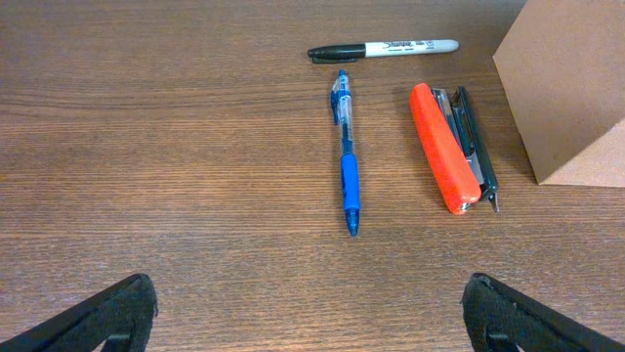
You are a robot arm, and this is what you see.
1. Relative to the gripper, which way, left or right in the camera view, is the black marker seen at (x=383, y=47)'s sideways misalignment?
right
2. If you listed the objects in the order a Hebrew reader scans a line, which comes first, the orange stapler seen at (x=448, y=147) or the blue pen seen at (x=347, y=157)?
the orange stapler
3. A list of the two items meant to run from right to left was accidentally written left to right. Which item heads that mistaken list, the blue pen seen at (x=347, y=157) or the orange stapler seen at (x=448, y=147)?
the blue pen
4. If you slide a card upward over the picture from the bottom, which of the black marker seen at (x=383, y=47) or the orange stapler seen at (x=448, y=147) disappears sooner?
the orange stapler
